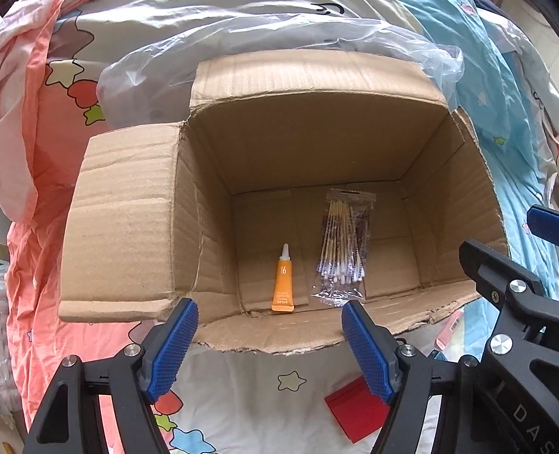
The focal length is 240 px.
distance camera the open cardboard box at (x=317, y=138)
The depth is 210mm.

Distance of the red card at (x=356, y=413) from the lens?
Somewhere near 191mm.

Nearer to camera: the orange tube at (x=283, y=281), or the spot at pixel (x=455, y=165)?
The spot at pixel (x=455, y=165), it seems.

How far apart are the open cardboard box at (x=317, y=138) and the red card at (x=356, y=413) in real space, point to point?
288mm

